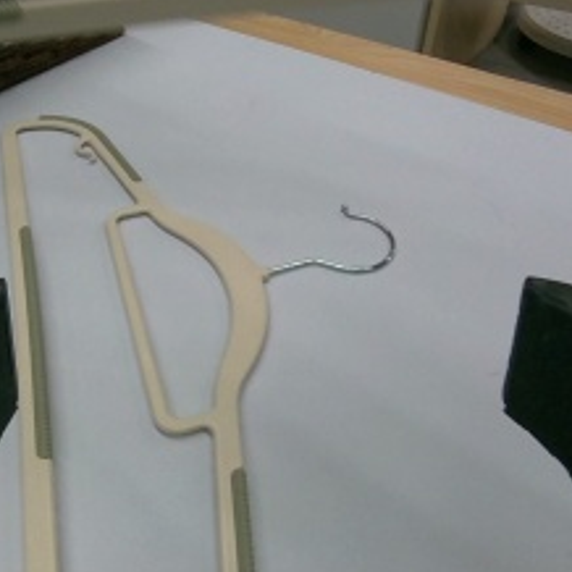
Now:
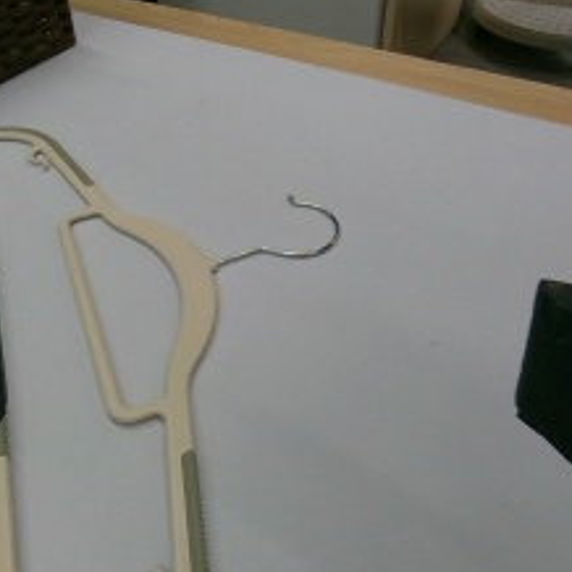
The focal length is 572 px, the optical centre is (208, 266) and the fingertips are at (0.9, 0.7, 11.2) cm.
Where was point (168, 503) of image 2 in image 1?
[215, 522]
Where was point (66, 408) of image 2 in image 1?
[112, 414]
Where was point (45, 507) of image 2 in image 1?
[90, 517]
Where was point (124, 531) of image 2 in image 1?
[170, 548]
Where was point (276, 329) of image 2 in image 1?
[329, 346]
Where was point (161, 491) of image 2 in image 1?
[208, 509]
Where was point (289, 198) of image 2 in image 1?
[343, 208]
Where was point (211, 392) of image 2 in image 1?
[260, 407]
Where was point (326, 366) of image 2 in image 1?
[380, 389]
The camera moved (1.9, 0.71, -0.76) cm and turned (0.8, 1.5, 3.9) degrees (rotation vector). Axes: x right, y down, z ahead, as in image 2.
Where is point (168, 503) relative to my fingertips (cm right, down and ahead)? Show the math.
Same point in image 1: (215, 522)
Lens distortion: small
Without the rotation = (215, 522) rotated by (-0.8, -1.5, -3.9) degrees = (218, 531)
Shift in x = 218 - 168 = 50 px
Pixels from centre = 218 - 208 = 10 px
Depth = (focal length * move right - pixels from centre * move ahead) / shift = (572 * 1.9 - 10 * (-0.76)) / 50 = (1086.8 - (-7.6)) / 50 = 1094.4 / 50 = 21.9 cm
Right of the camera = (x - centre x) * depth / focal length = (168 - 208) * 21.9 / 572 = -1.5 cm
Down from the camera = (y - centre y) * depth / focal length = (503 - 266) * 21.9 / 572 = 9.1 cm
Offset = (right, down, depth) - fingertips = (-1.5, 9.1, 21.9) - (0.9, 0.7, 11.2) = (-2.4, 8.4, 10.7) cm
Between the fingers? no
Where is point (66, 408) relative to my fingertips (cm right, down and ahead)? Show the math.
Same point in image 1: (112, 414)
Lens distortion: small
Without the rotation = (112, 414) rotated by (-0.8, -1.5, -3.9) degrees = (107, 430)
Shift in x = 107 - 66 = 41 px
Pixels from centre = 107 - 208 = -101 px
Depth = (focal length * move right - pixels from centre * move ahead) / shift = (572 * 1.9 - (-101) * (-0.76)) / 41 = (1086.8 - 76.76) / 41 = 1010.04 / 41 = 24.6 cm
Right of the camera = (x - centre x) * depth / focal length = (66 - 208) * 24.6 / 572 = -6.1 cm
Down from the camera = (y - centre y) * depth / focal length = (408 - 266) * 24.6 / 572 = 6.1 cm
Offset = (right, down, depth) - fingertips = (-6.1, 6.1, 24.6) - (0.9, 0.7, 11.2) = (-7.0, 5.4, 13.4) cm
Between the fingers? no
